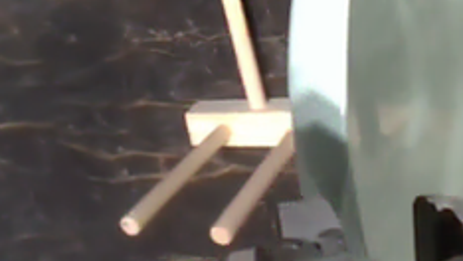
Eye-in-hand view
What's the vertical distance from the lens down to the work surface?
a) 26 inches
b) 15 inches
b
